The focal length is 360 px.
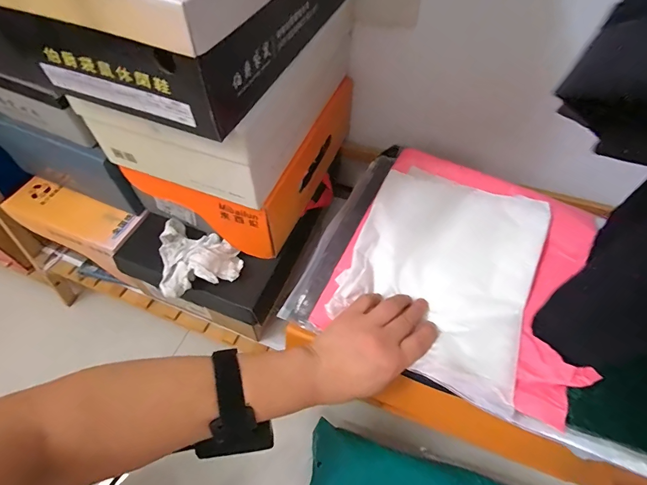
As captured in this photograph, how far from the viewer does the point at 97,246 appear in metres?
0.513

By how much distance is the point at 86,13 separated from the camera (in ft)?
0.802

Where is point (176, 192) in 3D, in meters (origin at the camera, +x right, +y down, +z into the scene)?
(-0.179, -0.062, 0.439)

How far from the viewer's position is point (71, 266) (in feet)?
1.990

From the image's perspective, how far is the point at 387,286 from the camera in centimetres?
42.1

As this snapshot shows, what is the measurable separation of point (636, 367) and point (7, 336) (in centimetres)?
105.5

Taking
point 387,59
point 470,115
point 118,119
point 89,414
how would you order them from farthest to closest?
point 470,115 > point 387,59 > point 118,119 > point 89,414

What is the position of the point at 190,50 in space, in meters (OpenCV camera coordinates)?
(-0.084, -0.123, 0.229)

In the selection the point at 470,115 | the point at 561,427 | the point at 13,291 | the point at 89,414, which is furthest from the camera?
the point at 13,291

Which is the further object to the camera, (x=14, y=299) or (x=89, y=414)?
(x=14, y=299)

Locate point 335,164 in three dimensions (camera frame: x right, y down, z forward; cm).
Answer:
(2.0, -13.6, 62.6)

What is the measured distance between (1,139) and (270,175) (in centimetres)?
39.6

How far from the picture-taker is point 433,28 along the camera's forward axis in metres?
0.477

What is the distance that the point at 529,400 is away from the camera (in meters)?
0.330

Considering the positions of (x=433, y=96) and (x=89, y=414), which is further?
(x=433, y=96)

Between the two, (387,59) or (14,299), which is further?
(14,299)

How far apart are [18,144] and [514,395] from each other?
0.687 meters

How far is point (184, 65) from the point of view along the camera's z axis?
0.245 m

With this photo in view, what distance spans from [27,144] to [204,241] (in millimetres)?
297

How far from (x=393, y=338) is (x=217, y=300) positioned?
0.764ft

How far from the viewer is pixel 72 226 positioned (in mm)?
513

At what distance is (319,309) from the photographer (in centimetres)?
39.8

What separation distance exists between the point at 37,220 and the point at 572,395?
700 millimetres
